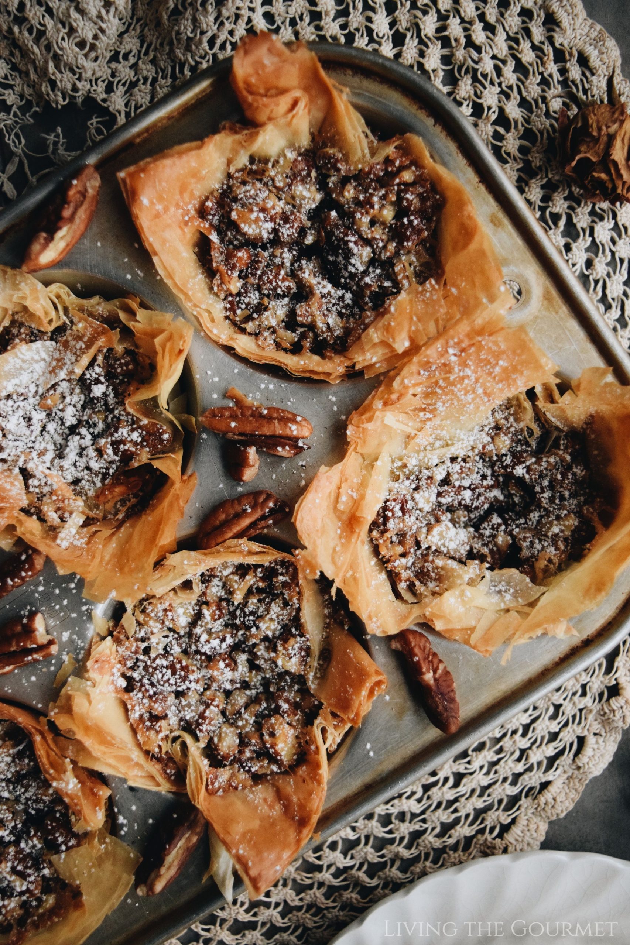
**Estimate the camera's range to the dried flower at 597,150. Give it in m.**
0.237 meters

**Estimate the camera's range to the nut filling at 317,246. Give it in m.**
0.230 meters

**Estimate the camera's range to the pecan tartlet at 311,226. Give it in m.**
0.229 meters

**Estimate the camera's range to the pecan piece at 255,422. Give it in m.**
0.223 meters

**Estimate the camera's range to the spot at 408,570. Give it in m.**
0.235 meters

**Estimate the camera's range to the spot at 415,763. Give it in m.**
0.238 meters

